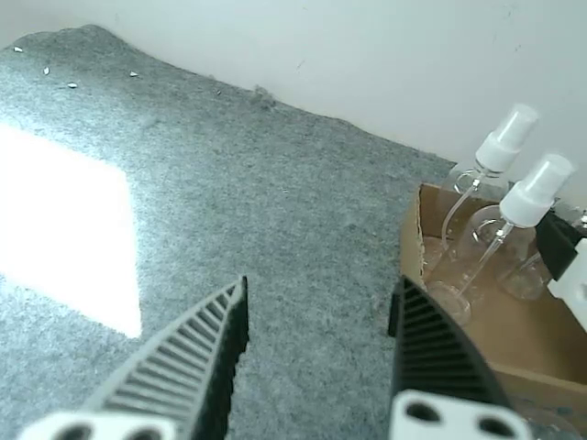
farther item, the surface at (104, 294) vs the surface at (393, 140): surface at (393, 140)
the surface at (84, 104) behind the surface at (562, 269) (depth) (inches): 8.4
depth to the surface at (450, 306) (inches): 12.8
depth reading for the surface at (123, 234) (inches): 13.0
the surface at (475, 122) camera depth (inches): 17.7
